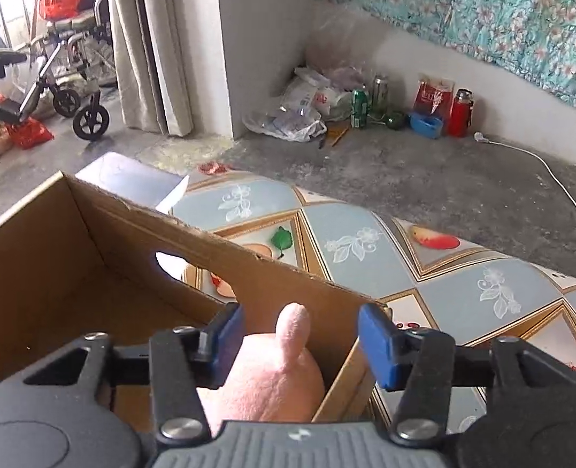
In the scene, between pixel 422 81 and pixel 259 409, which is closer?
pixel 259 409

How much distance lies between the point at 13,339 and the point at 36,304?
0.042 metres

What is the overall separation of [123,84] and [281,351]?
1.490 meters

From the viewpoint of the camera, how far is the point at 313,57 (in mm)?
1583

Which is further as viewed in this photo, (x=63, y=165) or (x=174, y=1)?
(x=63, y=165)

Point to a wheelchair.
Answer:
(63,69)

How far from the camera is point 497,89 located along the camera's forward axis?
1.286m

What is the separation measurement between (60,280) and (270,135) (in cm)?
120.5

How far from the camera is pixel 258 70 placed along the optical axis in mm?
1394

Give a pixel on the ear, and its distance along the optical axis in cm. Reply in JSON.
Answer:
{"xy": [292, 328], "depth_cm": 19.5}

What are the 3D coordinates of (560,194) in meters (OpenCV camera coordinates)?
(0.928, -0.125, 1.141)

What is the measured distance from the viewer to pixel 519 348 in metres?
0.074

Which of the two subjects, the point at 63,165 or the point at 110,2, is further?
the point at 63,165

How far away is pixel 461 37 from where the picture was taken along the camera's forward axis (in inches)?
48.61

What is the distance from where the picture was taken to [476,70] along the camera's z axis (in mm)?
1291

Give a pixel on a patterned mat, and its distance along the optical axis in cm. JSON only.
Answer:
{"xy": [481, 277], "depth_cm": 35.4}

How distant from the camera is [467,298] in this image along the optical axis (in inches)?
13.32

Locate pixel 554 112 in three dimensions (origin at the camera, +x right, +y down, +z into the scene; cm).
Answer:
(98.2, -44.2, 119.7)

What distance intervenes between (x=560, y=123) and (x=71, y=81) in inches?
82.65

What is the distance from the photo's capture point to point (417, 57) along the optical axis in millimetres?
1395
